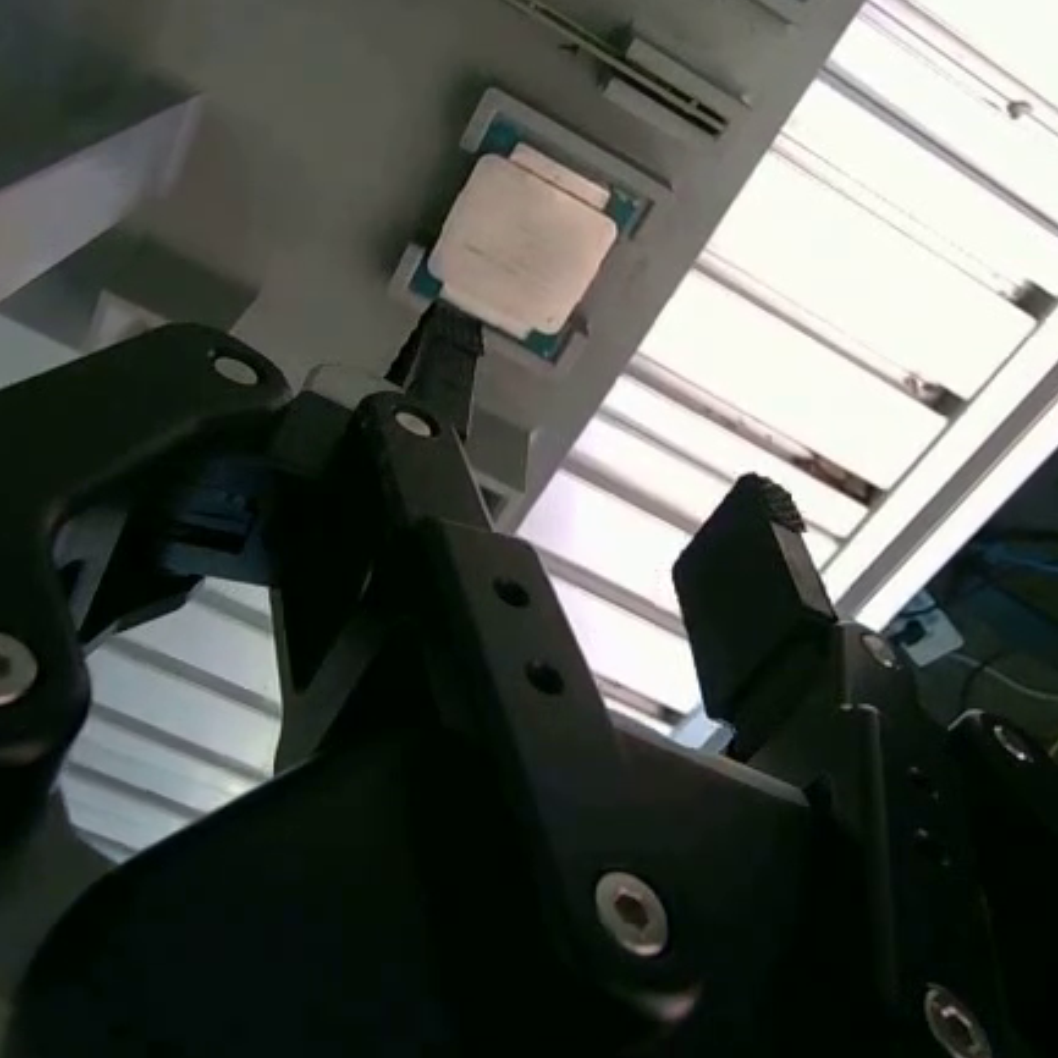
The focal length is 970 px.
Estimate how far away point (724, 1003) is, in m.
0.07
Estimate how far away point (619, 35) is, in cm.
25.1
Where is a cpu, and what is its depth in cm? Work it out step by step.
Position in the image: (521, 252)
Endpoints: (452, 205), (590, 283)
Size in pixels = √((590 − 452)² + (283 − 205)²) = 159 px
True size ≈ 4.3 cm
Depth = focal length × true size / size in pixels = 970 × 4.3 / 159 = 26.2 cm
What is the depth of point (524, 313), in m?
0.28
